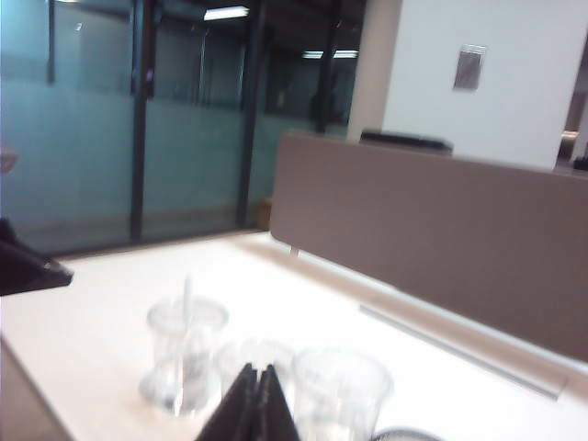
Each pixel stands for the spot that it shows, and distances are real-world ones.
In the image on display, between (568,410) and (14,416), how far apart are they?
74.9 centimetres

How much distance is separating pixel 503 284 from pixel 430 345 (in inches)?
7.49

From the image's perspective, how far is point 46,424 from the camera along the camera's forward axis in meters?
0.491

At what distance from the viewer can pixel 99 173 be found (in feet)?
9.143

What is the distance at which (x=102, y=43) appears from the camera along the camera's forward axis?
2581 mm

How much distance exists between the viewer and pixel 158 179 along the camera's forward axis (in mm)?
3082

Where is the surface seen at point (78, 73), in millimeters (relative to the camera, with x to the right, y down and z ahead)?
(-1331, -881, 2532)

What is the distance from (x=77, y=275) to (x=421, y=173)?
29.44 inches

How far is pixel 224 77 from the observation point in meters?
3.227

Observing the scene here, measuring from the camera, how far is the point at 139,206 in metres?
3.012

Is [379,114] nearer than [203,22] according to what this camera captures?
Yes

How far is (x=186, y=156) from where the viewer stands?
10.443 feet

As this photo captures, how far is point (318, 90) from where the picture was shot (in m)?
3.796

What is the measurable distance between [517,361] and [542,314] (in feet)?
0.323

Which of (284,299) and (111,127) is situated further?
(111,127)

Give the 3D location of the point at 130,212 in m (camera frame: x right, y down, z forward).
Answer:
(-1.212, -0.047, 3.017)

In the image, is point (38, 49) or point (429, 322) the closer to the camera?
point (429, 322)

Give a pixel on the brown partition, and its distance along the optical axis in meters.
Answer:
[432,221], 0.883 meters
